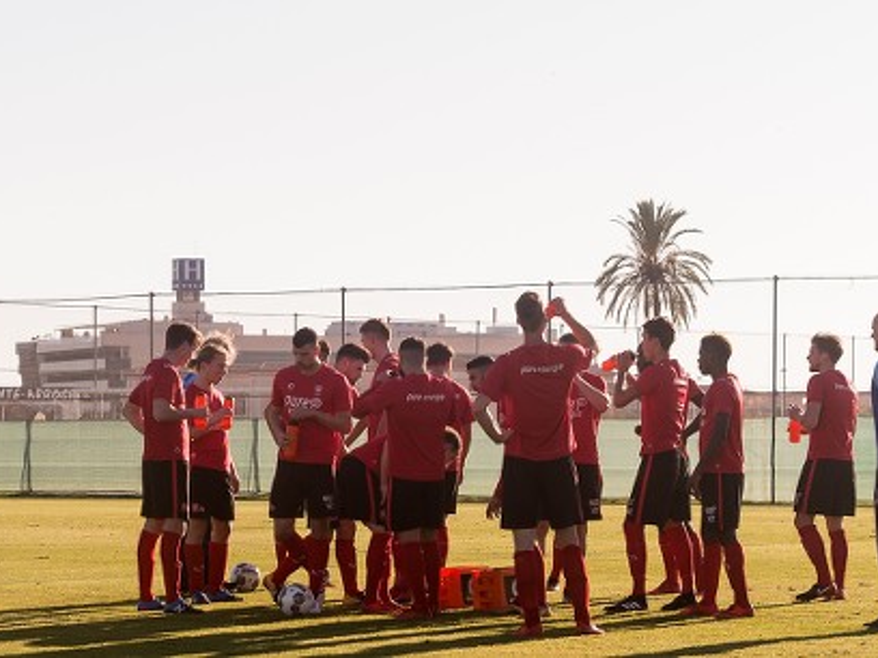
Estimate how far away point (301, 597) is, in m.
15.62
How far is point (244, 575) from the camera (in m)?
17.61
